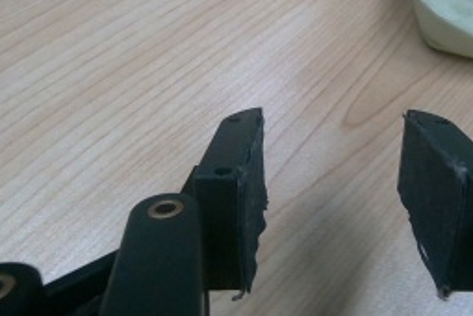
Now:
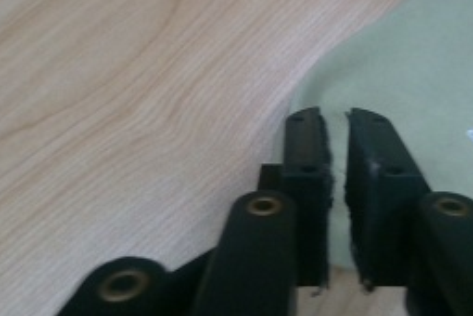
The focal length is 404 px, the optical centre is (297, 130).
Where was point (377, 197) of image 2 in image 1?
on the gripper
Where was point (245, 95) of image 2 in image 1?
out of view
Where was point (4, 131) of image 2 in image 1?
out of view
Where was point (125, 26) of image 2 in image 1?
out of view
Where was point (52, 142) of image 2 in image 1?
out of view
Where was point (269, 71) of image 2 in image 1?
out of view
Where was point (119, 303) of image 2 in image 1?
on the gripper
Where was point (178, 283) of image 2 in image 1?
on the gripper
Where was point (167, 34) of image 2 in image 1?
out of view
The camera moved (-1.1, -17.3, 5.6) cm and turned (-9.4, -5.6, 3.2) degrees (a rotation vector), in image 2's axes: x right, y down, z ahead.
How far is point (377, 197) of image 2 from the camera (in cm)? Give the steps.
Match in image 1: it moves with the camera, so can't triangulate
Depth by eye ≈ 7.9 cm
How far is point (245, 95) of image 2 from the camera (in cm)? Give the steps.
Match in image 1: out of view, so can't triangulate
Depth by eye ≈ 16.0 cm
